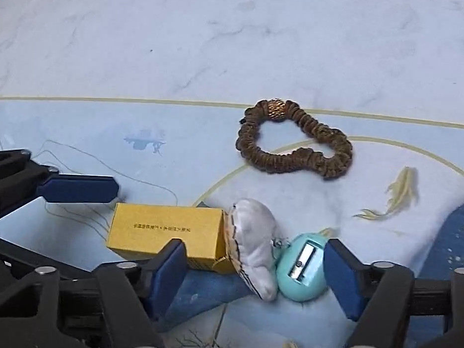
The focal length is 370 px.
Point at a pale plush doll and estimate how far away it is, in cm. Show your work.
Pixel: (251, 229)
Opposite edges: (250, 198), (257, 294)
Span in pixels = √((257 - 250)² + (294 - 198)²) = 96 px
True span ≈ 5.1 cm
Depth = focal length · true span / span in pixels = 370 · 5.1 / 96 = 19.7 cm
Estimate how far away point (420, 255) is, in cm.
20.3
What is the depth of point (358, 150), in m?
0.249
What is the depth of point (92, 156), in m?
0.285
